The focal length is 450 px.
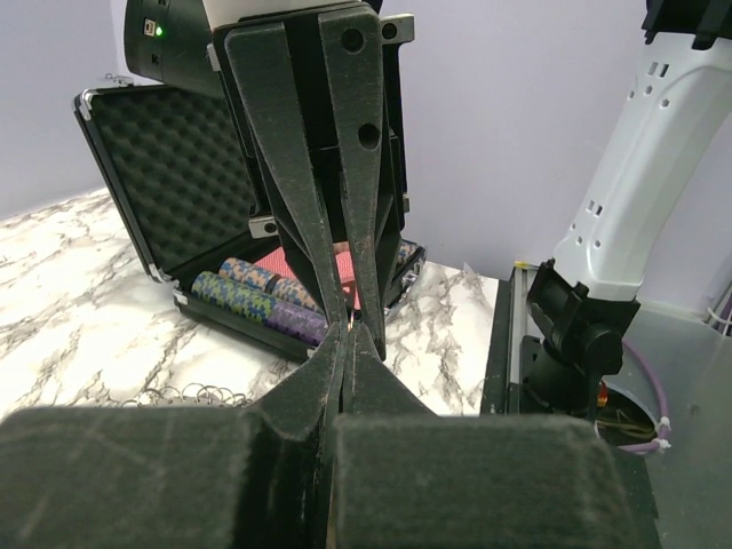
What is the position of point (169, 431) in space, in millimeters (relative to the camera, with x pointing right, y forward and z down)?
(-15, 33, 11)

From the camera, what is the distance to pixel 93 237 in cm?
64.1

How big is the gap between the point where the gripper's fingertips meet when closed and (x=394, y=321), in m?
0.41

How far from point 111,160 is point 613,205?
1.535 feet

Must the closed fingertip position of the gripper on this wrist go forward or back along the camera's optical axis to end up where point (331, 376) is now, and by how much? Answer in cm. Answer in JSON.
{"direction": "back", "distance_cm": 5.1}

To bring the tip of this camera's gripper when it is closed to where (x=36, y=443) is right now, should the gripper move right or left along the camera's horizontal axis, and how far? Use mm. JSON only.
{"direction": "left", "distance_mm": 18}

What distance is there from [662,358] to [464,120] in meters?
0.41

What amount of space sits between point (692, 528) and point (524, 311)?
0.31 metres

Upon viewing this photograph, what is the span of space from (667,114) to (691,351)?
0.40 m

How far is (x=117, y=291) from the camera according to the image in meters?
0.54

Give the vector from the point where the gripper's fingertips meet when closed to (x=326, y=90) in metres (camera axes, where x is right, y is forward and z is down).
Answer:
(-0.009, 0.017, -0.089)

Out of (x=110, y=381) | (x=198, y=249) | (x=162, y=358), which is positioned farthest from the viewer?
(x=198, y=249)

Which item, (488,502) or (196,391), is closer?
(488,502)

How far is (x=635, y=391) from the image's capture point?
0.50m

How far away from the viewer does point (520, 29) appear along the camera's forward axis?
57.7 cm

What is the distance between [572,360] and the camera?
405 millimetres

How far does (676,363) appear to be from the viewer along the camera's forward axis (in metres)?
0.55

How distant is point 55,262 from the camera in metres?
0.57

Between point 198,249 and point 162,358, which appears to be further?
point 198,249

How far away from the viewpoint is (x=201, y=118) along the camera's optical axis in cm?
55.8

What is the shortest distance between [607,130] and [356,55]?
56.8 cm

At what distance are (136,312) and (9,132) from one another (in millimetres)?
379

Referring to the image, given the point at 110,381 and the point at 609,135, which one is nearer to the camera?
the point at 110,381

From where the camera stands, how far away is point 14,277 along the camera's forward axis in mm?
532

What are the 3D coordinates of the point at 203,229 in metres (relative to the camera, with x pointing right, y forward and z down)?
(-0.208, 0.560, -0.063)

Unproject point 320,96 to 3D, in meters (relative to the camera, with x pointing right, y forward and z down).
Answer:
(-0.018, 0.166, -0.068)

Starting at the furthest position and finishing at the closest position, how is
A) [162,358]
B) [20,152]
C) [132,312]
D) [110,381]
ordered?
1. [20,152]
2. [132,312]
3. [162,358]
4. [110,381]
